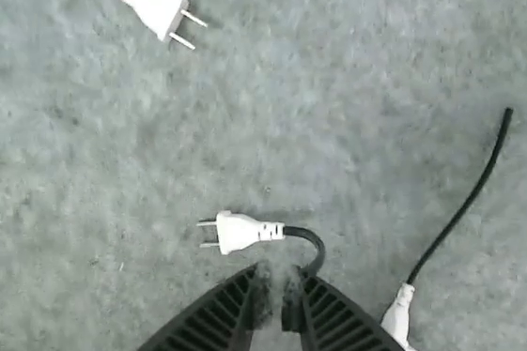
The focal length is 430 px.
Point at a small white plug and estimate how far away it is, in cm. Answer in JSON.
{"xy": [239, 231], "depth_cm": 24.9}
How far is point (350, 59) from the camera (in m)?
0.251
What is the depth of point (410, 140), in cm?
26.8
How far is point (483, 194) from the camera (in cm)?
28.6
